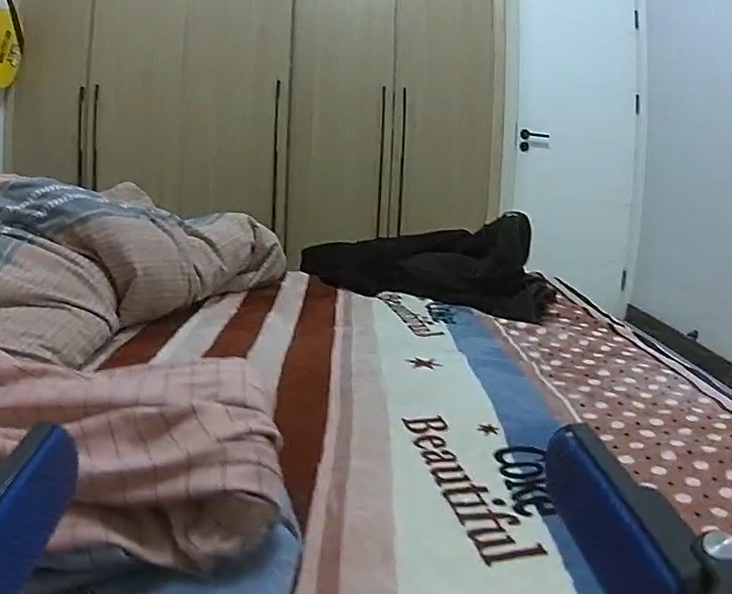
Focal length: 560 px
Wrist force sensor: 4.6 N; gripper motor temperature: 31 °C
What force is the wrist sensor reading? The wrist force sensor reads 4.6 N.
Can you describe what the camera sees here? The view looks across a bed with a striped and polka-dotted cover, with rumpled checked bedding on the left and a dark piece of clothing near the far end. Behind it are light wood wardrobe doors and a white door. Two blue gripper fingers show at the lower edges of the picture.
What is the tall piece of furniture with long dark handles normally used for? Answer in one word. Storage
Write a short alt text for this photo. Gripper's view across an unmade bed
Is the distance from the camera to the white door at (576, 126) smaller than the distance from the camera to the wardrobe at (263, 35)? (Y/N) N
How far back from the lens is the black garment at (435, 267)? 1.22 metres
